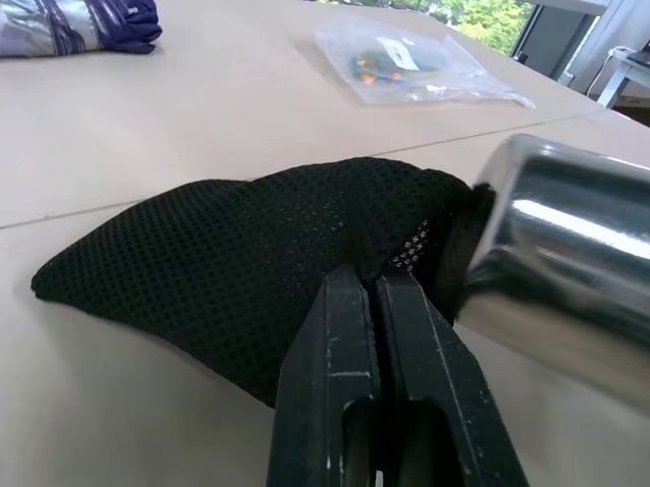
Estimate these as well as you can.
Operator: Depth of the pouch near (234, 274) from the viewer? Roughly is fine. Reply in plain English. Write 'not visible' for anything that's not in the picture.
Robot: Somewhere near 12 centimeters.
